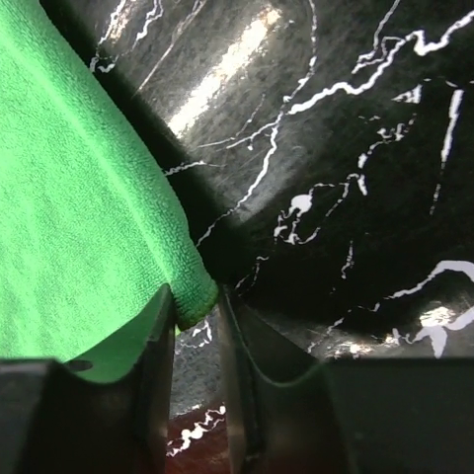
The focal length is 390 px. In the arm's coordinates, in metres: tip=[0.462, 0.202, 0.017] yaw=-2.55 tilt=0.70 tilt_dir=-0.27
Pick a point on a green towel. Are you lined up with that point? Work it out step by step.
Green towel: at (35, 226)
Spot straight below the gripper: (195, 291)
Error right in the image ~ -0.091 m
Error up in the image ~ 0.012 m
Image right, in the arm's axes = (cos(yaw), sin(yaw)) = (cos(-2.55), sin(-2.55)) = (-0.830, -0.558)
Image up, in the arm's axes = (-sin(yaw), cos(yaw)) = (0.558, -0.830)
Move = error right * image right + error up * image up = -0.091 * (-0.830, -0.558) + 0.012 * (0.558, -0.830) = (0.082, 0.041) m
New position = tip + move = (0.462, 0.202) + (0.082, 0.041) = (0.544, 0.243) m
Length of the move = sqrt(0.082**2 + 0.041**2) = 0.092 m
Lined up (within 0.02 m)? 0.092 >= 0.02, so no
